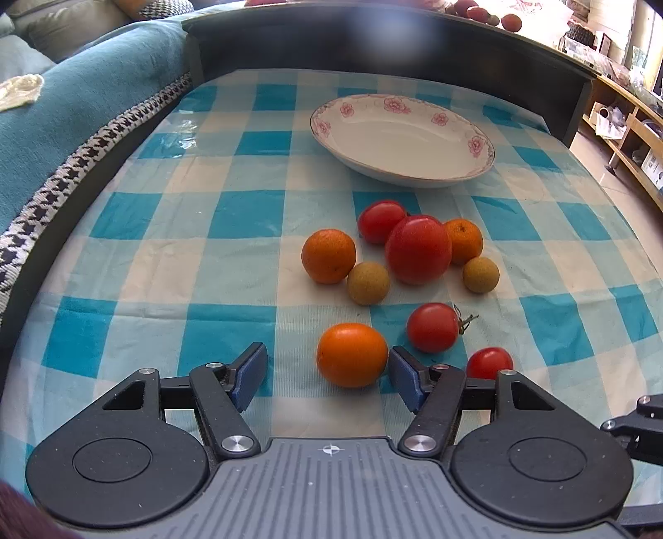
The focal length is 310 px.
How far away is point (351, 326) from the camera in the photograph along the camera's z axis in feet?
0.485

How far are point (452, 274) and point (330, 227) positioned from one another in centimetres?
9.5

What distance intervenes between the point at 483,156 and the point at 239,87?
31.9cm

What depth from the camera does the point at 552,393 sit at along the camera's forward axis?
0.146 metres

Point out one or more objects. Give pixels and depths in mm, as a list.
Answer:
- large red tomato [419, 249]: 176 mm
- dark raised board [373, 46]: 322 mm
- smooth orange fruit [352, 355]: 139 mm
- white flowered plate [477, 145]: 271 mm

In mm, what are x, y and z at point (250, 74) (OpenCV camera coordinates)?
(-108, -278, 341)

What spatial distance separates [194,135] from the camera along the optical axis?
298 millimetres

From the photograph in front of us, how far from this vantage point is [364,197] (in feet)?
0.819

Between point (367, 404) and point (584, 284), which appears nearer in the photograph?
point (367, 404)

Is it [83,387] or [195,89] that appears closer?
[83,387]

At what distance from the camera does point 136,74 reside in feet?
0.836

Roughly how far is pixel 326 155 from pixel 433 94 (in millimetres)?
222

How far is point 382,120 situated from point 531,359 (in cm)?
29.1

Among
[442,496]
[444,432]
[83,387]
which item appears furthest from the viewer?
[83,387]

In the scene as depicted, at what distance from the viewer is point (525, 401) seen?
75 mm

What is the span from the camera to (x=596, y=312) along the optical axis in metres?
0.179

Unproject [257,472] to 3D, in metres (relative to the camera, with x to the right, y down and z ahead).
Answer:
(-0.013, 0.034, 0.047)

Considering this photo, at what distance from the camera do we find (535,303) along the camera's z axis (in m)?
0.188
